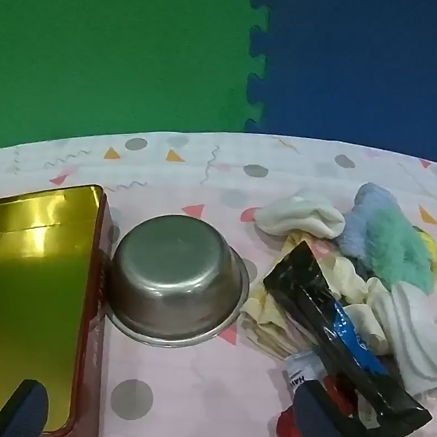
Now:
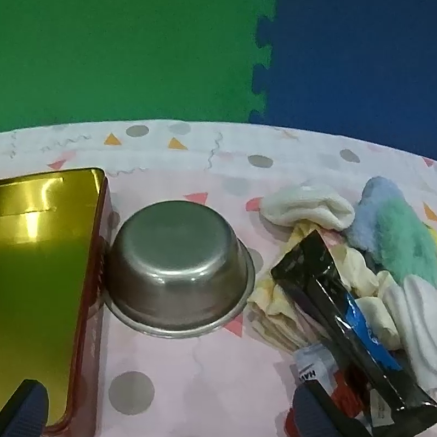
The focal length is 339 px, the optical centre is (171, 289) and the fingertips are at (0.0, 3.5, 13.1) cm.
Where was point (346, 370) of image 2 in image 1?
[336, 375]
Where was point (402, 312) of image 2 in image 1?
[390, 318]
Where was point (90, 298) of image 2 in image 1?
[91, 310]
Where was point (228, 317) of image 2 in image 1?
[222, 326]
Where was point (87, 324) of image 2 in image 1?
[89, 336]
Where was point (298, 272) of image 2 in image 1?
[287, 282]
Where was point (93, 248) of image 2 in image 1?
[93, 262]
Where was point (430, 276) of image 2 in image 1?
[421, 280]
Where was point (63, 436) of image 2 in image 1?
out of view
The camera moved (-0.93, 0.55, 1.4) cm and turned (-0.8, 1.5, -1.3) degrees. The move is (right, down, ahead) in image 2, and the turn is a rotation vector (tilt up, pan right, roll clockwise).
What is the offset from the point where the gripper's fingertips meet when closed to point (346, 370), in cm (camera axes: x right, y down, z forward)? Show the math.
Match in image 1: (336, 375)
Lens distortion: too large to triangulate
Depth ≈ 19.4 cm
Right of the camera ≈ 11.4 cm
Down from the camera ≈ 5.2 cm
From the fingertips = (right, down, depth) - fingertips = (11.4, 5.2, 19.4) - (0.0, 3.5, 13.1) = (11.4, 1.7, 6.3) cm
Is that point where the fingertips would close? no
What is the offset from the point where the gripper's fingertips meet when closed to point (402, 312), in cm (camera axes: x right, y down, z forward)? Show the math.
Match in image 1: (390, 318)
Lens distortion: too large to triangulate
Depth ≈ 19.1 cm
Right of the camera ≈ 15.7 cm
Down from the camera ≈ 1.5 cm
From the fingertips = (right, down, depth) - fingertips = (15.7, 1.5, 19.1) - (0.0, 3.5, 13.1) = (15.7, -2.0, 6.0) cm
Is that point where the fingertips would close? no
